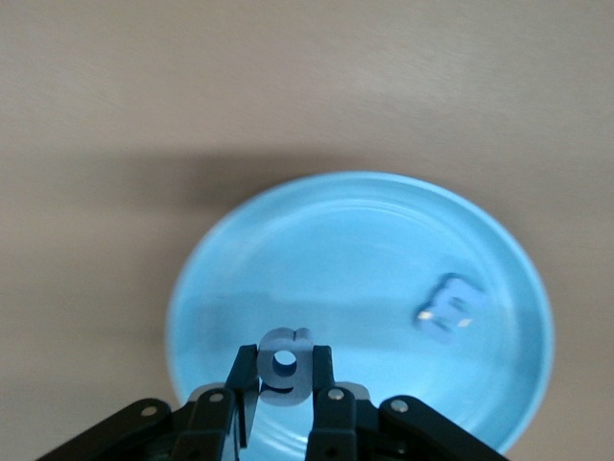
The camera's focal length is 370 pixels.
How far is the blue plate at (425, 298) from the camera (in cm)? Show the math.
Physical span ≈ 18.4 cm
Opposite edges: (183, 270), (551, 330)
Span in pixels = √((551 - 183)² + (330 - 270)²) = 373 px
Depth = focal length × physical span / span in pixels = 370 × 18.4 / 373 = 18.3 cm
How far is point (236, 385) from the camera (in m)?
0.126
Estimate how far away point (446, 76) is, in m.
0.179
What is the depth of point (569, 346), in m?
0.210
